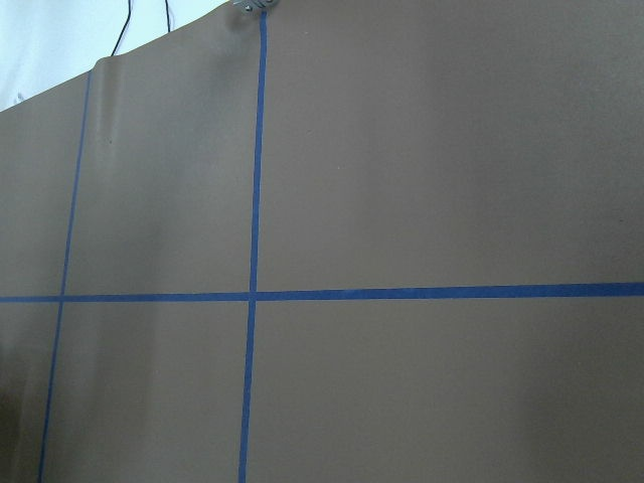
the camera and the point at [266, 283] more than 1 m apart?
No.
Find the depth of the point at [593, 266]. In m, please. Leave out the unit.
0.355
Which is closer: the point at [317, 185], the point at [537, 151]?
point at [537, 151]
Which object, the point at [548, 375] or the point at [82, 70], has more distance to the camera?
point at [82, 70]
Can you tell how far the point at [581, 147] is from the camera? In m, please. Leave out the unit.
0.372
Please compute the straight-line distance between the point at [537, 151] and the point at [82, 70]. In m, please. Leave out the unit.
1.006
